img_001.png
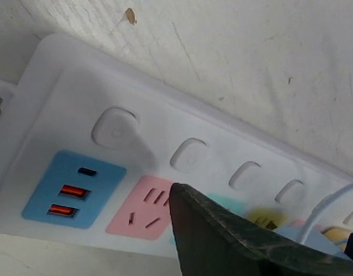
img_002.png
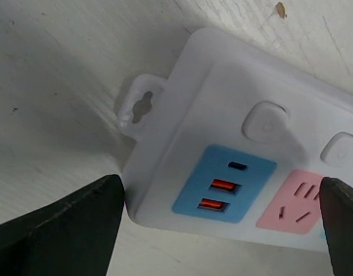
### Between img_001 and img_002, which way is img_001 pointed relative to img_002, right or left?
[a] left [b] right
b

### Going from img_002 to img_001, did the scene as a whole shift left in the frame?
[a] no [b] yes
b

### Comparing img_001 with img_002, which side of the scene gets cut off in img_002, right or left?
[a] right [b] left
a

